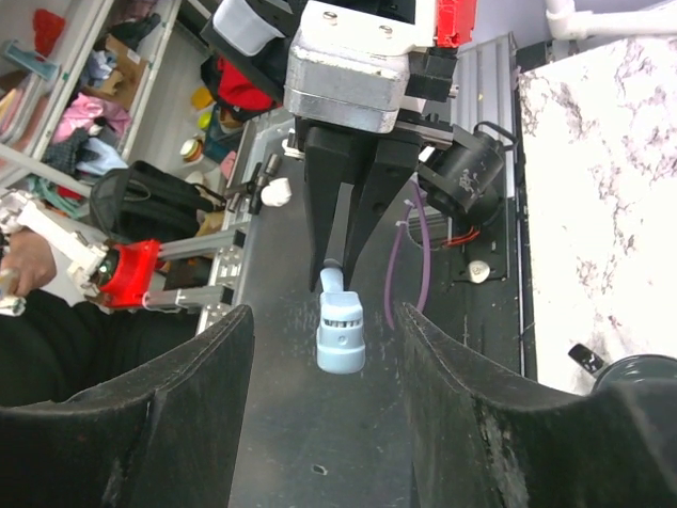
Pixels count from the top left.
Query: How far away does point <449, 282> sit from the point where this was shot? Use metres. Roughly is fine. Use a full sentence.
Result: Along the camera's viewing axis, point <449, 282> is 0.54 m out.
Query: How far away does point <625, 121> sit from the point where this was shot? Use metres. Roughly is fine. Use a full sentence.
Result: Along the camera's viewing axis, point <625, 121> is 0.49 m out.
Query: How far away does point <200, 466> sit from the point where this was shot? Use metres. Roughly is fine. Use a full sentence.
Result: Along the camera's viewing axis, point <200, 466> is 0.09 m out.
